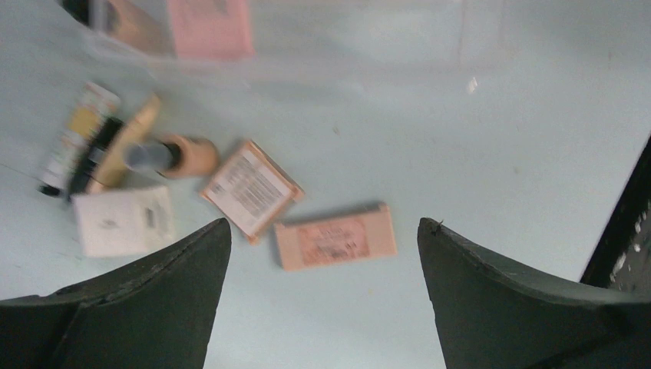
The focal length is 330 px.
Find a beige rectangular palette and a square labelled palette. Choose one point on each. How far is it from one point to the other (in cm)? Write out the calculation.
Beige rectangular palette: at (335, 237), depth ≈ 29.6 cm
Square labelled palette: at (249, 190), depth ≈ 30.0 cm
Difference across the image ≈ 8.9 cm
Depth difference = 30.0 - 29.6 = 0.4 cm
Straight-line distance = √(difference across the image² + depth difference²) = √(8.9² + 0.4²) = 8.9 cm
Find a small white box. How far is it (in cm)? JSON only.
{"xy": [123, 221], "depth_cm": 27.7}
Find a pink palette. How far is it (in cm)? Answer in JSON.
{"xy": [209, 27], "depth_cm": 21.6}
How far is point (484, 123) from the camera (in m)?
0.286
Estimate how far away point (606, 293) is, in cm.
6.7
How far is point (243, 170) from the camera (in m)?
0.300
